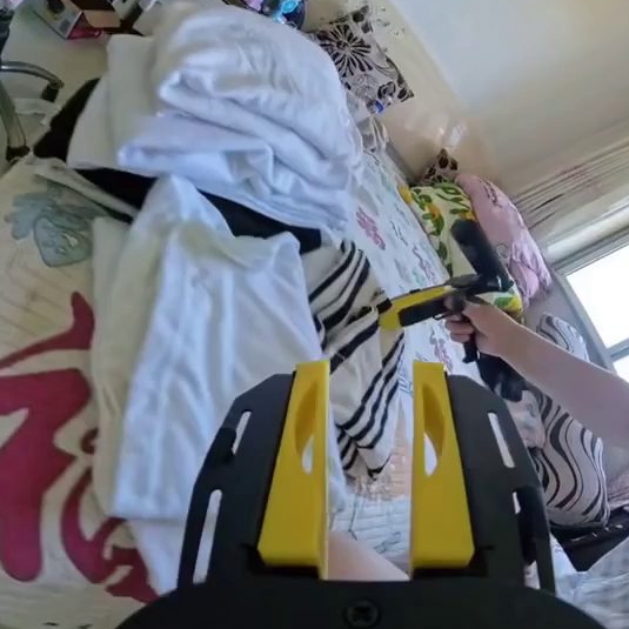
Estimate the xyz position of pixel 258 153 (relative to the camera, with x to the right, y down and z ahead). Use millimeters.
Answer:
(-50, -132, 258)

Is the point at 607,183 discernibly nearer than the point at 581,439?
No

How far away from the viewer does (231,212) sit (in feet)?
0.966

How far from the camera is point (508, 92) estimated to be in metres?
1.469

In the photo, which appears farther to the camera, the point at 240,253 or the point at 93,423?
the point at 240,253

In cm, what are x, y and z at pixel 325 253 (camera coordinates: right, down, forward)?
(1.0, -6.7, 36.0)

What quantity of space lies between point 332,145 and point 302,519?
1.025ft

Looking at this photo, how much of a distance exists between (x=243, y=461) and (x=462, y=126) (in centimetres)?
212.1

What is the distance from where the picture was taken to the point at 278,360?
0.241 metres

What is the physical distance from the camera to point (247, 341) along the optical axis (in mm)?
234

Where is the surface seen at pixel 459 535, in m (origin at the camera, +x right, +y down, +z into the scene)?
(0.029, 0.046, 0.054)

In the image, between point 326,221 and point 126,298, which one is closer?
point 126,298

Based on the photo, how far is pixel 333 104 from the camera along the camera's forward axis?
0.281 m

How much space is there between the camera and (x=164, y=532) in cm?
15.0

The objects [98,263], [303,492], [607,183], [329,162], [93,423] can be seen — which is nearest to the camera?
[303,492]

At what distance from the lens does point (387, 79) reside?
1.342m

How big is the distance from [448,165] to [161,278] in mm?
1907

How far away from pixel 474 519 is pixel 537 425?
1089mm

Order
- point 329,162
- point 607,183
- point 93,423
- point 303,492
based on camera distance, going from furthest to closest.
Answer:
point 607,183 > point 329,162 > point 93,423 > point 303,492

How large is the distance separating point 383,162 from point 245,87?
4.445ft

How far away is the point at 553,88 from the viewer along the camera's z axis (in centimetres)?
138.0

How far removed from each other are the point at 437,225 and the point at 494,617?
1540mm

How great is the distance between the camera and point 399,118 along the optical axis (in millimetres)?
1605
